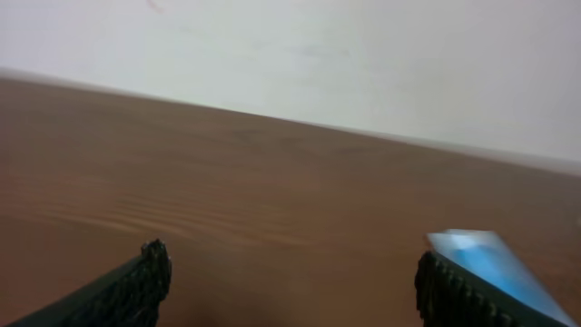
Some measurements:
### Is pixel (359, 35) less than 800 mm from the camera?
Yes.

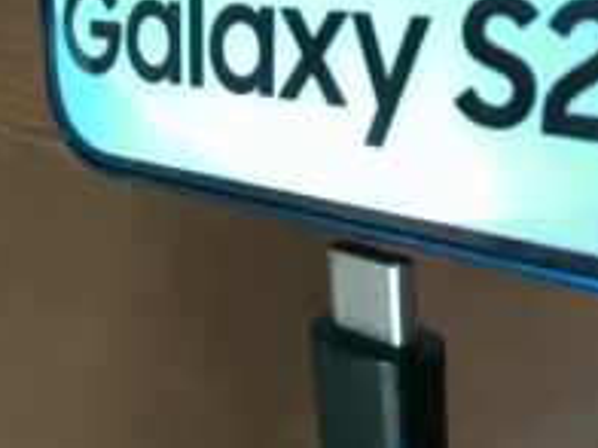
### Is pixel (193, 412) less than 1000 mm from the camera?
Yes.

